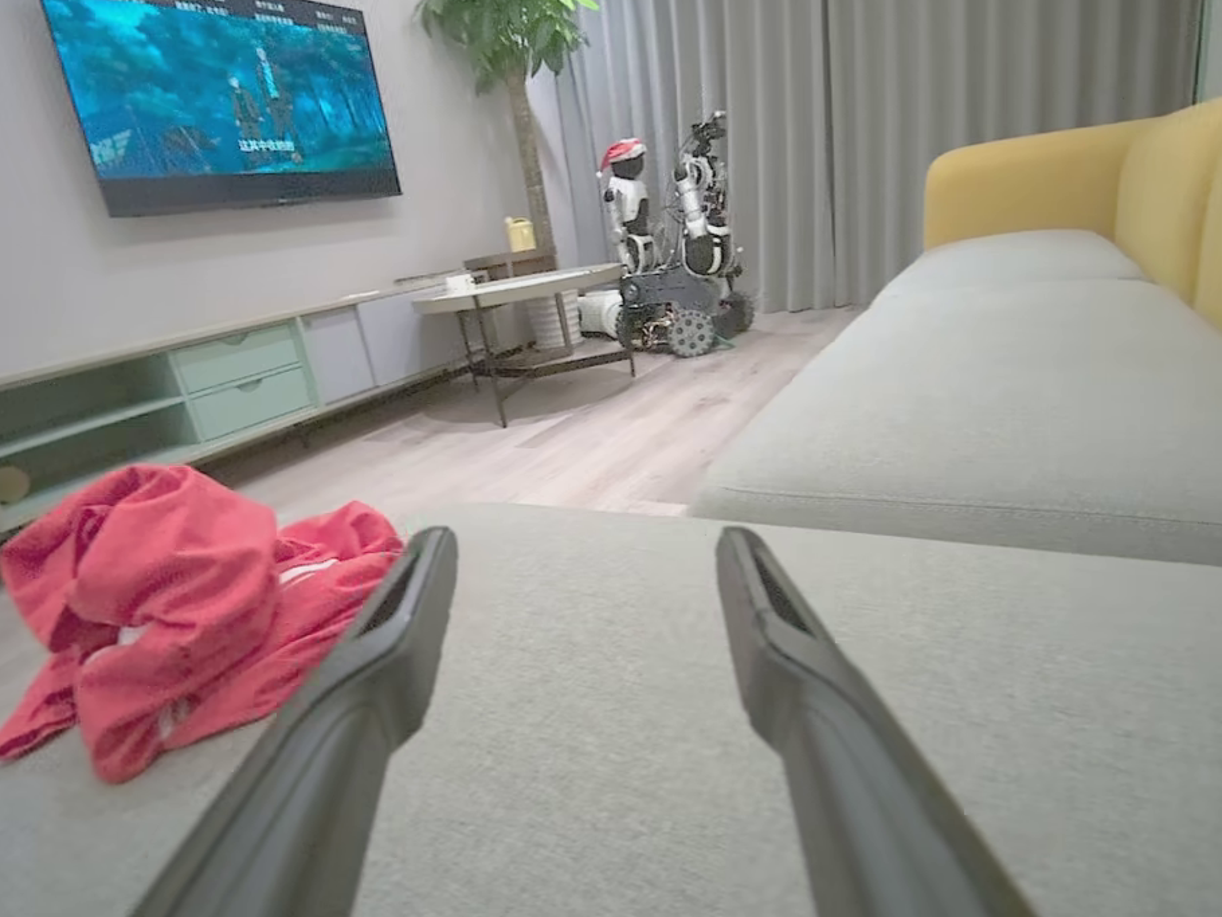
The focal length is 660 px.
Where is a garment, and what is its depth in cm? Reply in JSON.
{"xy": [168, 600], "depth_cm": 35.2}
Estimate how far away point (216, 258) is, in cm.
233.5
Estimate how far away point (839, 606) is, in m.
0.36
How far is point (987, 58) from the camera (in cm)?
285.4
